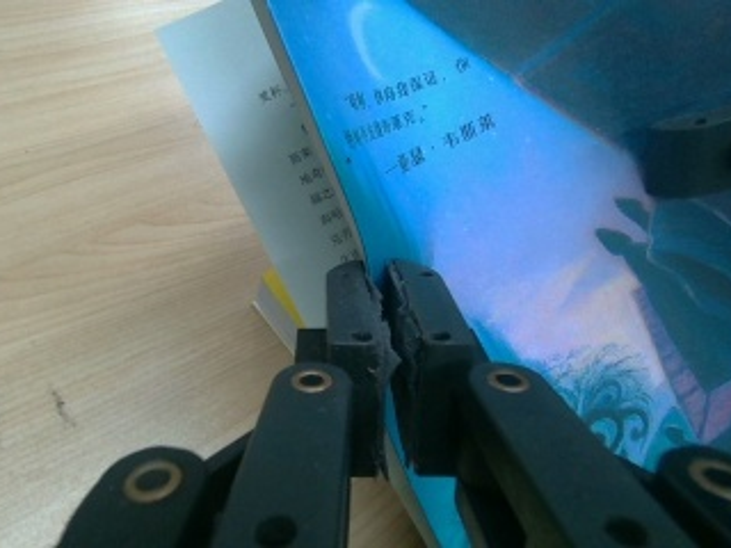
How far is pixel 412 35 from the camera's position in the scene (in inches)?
5.12

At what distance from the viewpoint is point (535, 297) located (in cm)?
14.4

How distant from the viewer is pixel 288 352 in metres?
0.209

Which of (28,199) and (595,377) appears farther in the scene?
(28,199)

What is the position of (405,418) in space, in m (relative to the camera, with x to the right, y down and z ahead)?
(0.007, 0.025, 0.087)

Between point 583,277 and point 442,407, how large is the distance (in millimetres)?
88

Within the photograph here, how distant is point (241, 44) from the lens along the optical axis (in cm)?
12.1

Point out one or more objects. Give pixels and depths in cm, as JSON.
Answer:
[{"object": "yellow book", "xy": [270, 302], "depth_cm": 20.4}, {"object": "thin sheet", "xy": [380, 275], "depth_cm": 11.9}]

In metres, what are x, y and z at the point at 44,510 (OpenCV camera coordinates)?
(-0.105, 0.077, 0.153)

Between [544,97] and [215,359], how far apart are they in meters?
0.151

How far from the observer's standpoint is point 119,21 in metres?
0.305

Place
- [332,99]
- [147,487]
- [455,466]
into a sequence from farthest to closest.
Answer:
[332,99] > [455,466] > [147,487]

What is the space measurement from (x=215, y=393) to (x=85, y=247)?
0.090 metres

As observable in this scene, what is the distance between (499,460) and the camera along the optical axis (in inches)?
2.45

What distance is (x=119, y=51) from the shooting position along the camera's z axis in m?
0.289

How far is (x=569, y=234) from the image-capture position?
0.149 metres

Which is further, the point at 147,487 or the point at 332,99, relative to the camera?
the point at 332,99

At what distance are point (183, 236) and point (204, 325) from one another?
0.048 m
